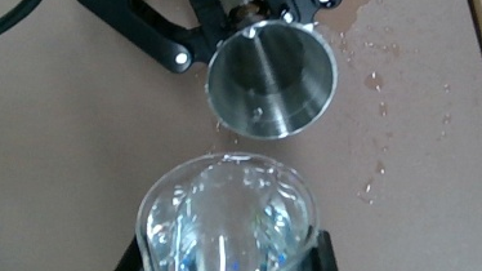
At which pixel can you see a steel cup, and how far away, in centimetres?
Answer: (272, 81), 18.5 cm
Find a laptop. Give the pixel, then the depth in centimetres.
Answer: I don't see a laptop.
